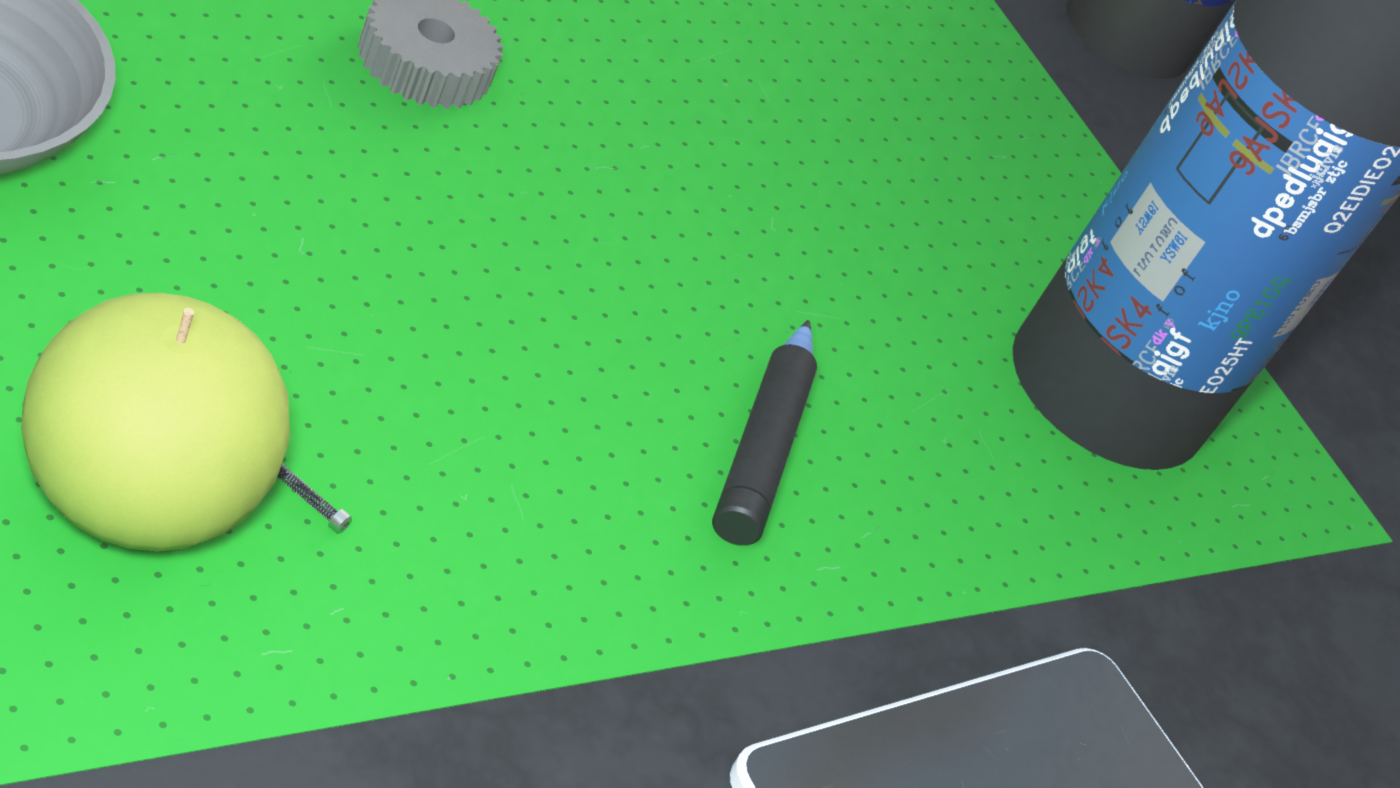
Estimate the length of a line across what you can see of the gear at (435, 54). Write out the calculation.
Physical size ≈ 4.8 cm
Edge pixels: (359, 54), (501, 54)
Size in the image = 501 - 359 = 142 px
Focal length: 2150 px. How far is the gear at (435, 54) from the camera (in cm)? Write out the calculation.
Distance = focal length * physical size / size in the image = 2150 * 4.8 / 142 = 72.7 cm
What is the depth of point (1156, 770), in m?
0.629
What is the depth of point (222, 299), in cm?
63.3
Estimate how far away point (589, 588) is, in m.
0.608
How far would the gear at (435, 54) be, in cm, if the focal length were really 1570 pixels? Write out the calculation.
Distance = focal length * physical size / size in the image = 1570 * 4.8 / 142 = 53.1 cm
